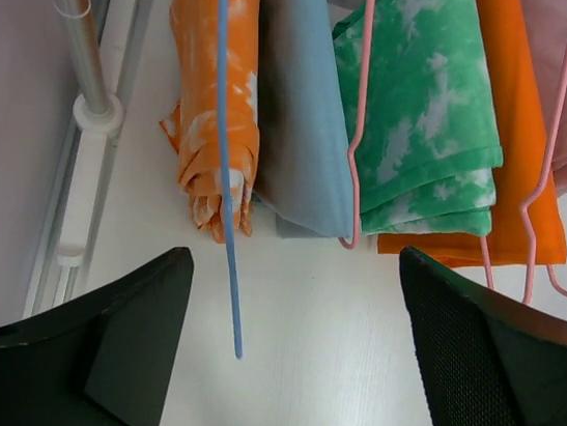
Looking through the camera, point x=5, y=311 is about 442 millimetres away.
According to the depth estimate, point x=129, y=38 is 519 millimetres from the camera.
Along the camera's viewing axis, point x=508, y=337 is 75 millimetres out.
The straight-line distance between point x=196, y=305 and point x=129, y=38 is 351 millimetres.
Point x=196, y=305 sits 492 millimetres from the camera.
